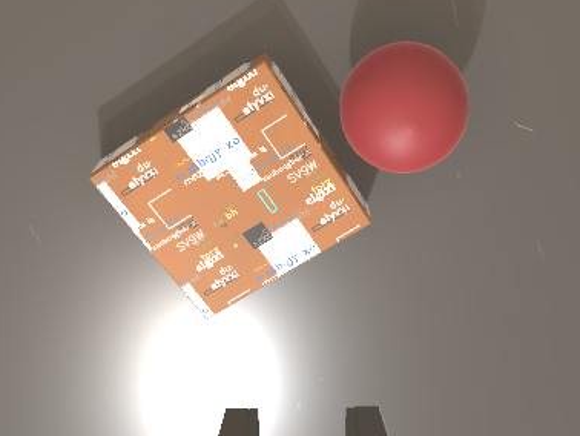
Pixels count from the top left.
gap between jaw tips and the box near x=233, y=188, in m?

0.182 m

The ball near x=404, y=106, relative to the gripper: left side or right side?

right

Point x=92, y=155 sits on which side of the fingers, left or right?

left

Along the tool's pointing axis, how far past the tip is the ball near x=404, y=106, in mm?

151 mm

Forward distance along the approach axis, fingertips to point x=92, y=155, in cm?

20.4 cm

